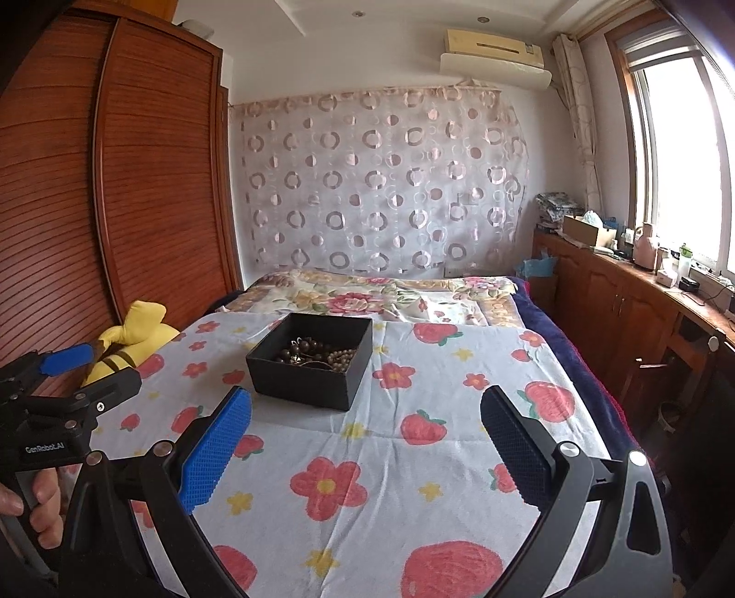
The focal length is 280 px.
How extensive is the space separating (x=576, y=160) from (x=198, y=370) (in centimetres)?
262.6

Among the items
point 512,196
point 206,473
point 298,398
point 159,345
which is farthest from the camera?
point 512,196

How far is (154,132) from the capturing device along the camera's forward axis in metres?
0.689

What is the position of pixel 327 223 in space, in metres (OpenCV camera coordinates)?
(-0.302, -0.677, 2.141)

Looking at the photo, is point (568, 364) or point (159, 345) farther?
point (568, 364)

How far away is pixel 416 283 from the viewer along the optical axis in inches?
57.21

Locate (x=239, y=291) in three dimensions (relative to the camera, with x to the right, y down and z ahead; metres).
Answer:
(-0.668, -0.097, 1.390)

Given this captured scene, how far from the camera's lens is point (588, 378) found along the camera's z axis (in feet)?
2.148

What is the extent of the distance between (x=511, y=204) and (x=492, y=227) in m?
0.239

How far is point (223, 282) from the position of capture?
4.391 ft

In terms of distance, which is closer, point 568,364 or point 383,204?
point 568,364

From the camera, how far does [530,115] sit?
1.553m

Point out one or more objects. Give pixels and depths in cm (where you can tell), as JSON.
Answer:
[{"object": "wooden cabinet", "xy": [643, 313]}, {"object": "box", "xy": [308, 379], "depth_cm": 29.8}, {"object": "beads", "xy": [312, 355], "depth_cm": 39.3}]

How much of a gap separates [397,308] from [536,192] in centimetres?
165.3

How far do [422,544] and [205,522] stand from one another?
18.5cm

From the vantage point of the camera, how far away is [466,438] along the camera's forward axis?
0.853ft

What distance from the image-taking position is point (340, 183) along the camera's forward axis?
2.002 metres

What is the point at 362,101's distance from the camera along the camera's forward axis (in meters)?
1.711
